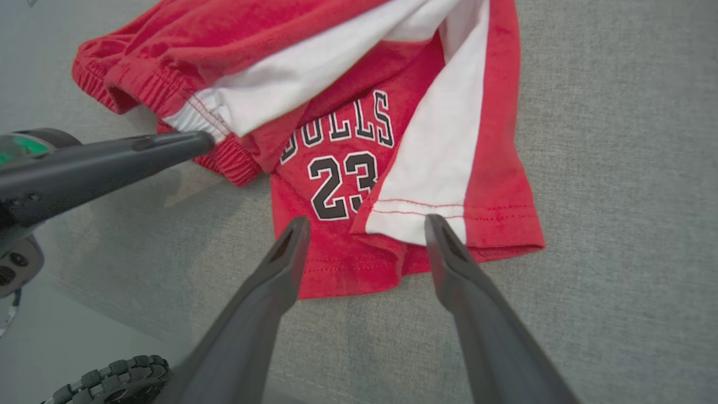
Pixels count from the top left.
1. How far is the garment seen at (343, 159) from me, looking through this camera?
Close to 13.3 centimetres.
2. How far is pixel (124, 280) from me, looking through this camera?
Close to 20.0 centimetres.
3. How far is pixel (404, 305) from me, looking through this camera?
Close to 13.7 centimetres.
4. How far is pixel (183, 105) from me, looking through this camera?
Close to 12.7 centimetres.
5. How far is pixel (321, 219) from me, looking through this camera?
Close to 14.0 centimetres.
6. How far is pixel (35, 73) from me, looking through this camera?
Close to 34.0 centimetres.
